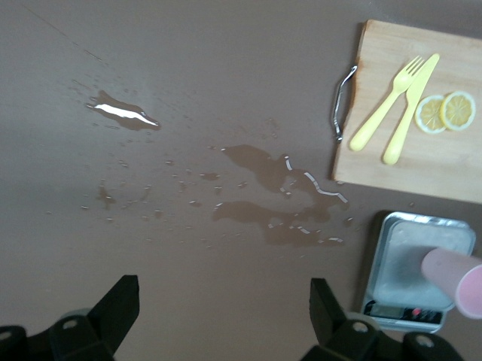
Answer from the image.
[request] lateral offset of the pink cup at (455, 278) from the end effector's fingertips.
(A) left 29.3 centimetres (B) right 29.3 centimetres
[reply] (B)
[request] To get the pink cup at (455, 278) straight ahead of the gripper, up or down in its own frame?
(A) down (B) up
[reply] (A)
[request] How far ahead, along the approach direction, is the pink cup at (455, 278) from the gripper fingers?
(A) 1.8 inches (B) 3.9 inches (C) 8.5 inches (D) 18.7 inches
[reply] (C)
